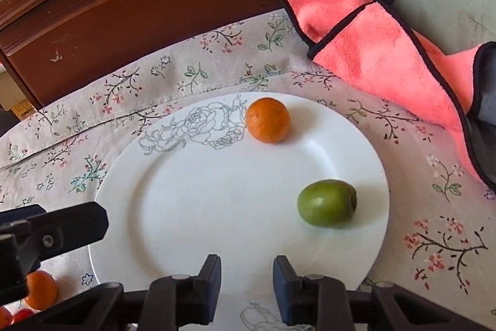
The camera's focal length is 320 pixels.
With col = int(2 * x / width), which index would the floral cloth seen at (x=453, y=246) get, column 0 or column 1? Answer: column 1
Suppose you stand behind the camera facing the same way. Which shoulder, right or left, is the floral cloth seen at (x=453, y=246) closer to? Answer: right
